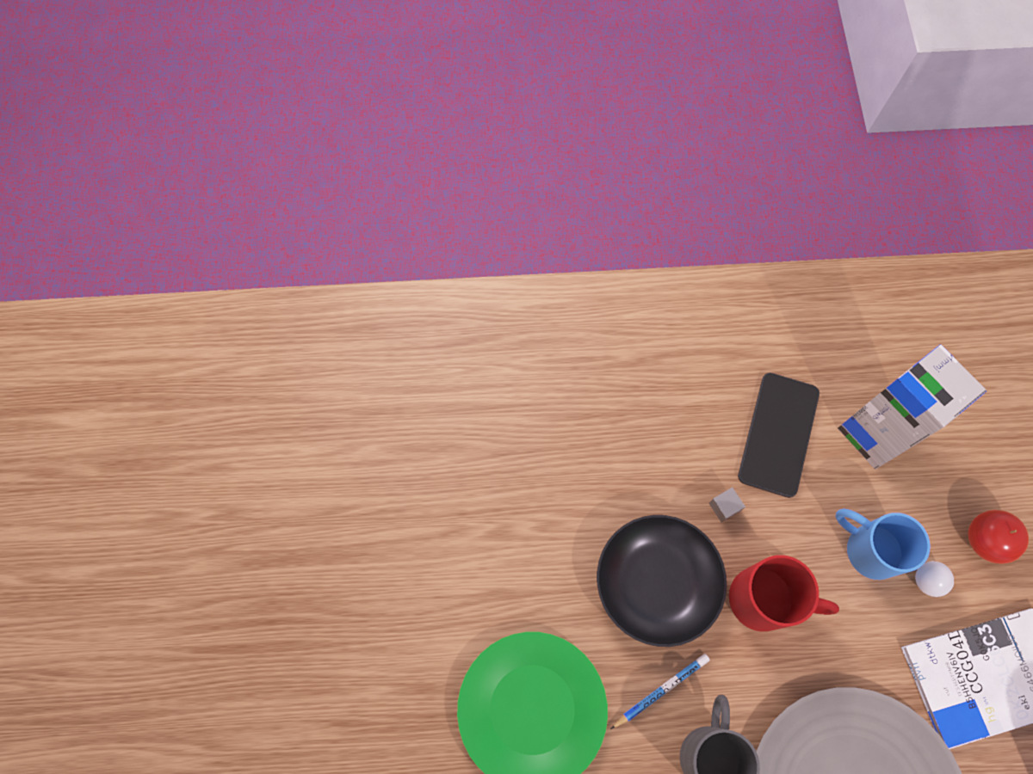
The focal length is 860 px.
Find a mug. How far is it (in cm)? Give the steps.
Pixel: (776, 594)
Edge pixels: (730, 605), (816, 581)
Span in pixels = √((816 − 730)² + (605 − 581)²) = 89 px
Real span ≈ 10.7 cm
Depth = focal length × real span ÷ span in pixels = 860 × 10.7 ÷ 89 = 103.4 cm
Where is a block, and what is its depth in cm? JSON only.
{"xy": [726, 505], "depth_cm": 108.9}
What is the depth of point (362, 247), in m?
2.050
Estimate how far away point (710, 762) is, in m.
1.014
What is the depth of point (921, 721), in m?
1.012
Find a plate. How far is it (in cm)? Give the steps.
Pixel: (532, 707)
Edge pixels: (458, 703), (607, 703)
Span in pixels = 607 − 458 = 149 px
Real span ≈ 17.7 cm
Depth = focal length × real span ÷ span in pixels = 860 × 17.7 ÷ 149 = 102.2 cm
